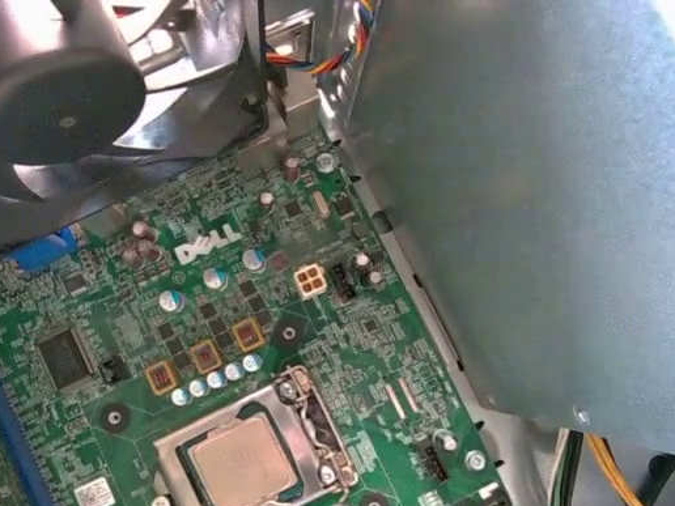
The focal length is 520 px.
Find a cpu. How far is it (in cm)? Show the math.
Position in the image: (245, 468)
Endpoints: (221, 427), (261, 504)
Span in the image = √((261 − 221)² + (504 − 427)²) = 87 px
Actual span ≈ 3.2 cm
Depth = focal length × actual span ÷ span in the image = 520 × 3.2 ÷ 87 = 19.1 cm
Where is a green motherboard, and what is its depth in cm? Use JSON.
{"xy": [395, 340], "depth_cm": 20.7}
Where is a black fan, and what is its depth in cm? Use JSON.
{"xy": [56, 92], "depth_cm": 10.1}
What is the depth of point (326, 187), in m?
0.211
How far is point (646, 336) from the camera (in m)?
0.100
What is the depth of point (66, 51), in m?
0.095
